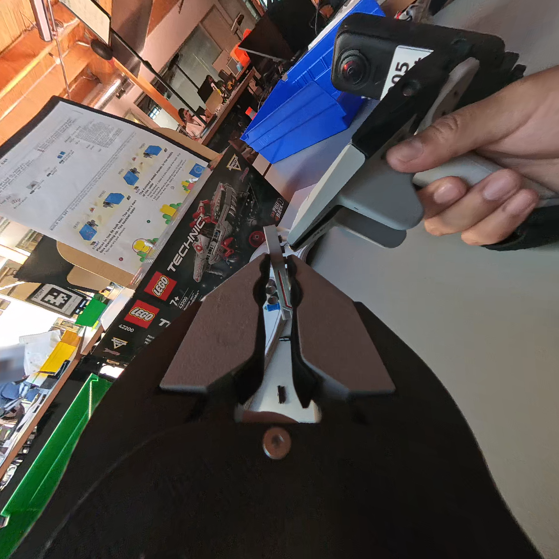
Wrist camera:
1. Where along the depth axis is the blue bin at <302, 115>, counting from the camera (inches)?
17.4
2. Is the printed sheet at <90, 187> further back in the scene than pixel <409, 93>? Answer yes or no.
Yes.
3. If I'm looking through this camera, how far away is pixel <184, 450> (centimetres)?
4.9
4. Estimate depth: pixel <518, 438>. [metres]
0.118
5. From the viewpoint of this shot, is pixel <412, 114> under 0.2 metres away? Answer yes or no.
Yes.
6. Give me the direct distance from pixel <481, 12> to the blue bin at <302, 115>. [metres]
0.269
